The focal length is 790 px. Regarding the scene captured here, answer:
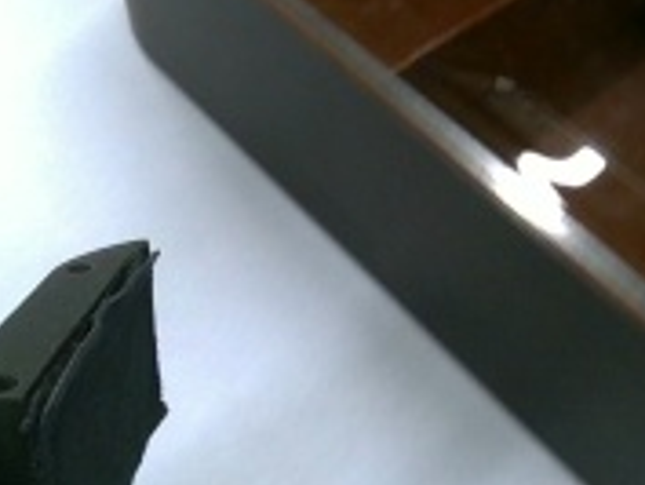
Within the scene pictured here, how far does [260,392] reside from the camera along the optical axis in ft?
0.618

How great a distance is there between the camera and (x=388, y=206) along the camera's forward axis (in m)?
0.176

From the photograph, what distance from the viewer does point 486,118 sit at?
0.703 feet

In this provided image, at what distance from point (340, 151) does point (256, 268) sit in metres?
0.044

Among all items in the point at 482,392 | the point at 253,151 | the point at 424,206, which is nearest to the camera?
the point at 424,206

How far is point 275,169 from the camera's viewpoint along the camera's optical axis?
0.713ft

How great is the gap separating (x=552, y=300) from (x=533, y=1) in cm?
8.4

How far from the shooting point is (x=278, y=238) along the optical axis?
21.2 cm

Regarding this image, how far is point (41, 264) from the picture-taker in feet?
0.679

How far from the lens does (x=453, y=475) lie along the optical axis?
0.584ft

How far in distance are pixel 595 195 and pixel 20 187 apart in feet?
0.522

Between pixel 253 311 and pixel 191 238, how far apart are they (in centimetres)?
2.8

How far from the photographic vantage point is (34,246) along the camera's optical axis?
0.210 meters

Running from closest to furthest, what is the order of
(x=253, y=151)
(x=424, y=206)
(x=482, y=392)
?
(x=424, y=206) < (x=482, y=392) < (x=253, y=151)

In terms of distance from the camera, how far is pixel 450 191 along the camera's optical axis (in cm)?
15.3

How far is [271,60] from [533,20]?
6.8cm

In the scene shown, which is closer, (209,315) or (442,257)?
(442,257)

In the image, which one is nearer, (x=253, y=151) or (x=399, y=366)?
(x=399, y=366)

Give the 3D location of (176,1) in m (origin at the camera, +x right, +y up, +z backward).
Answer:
(-0.038, 0.063, -0.208)

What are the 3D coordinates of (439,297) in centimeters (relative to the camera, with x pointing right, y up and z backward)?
(2.7, -1.3, -18.2)

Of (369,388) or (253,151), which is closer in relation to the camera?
(369,388)

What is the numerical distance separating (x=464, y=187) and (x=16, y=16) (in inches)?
7.05

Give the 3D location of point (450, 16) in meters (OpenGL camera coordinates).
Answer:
(0.042, 0.074, -0.258)
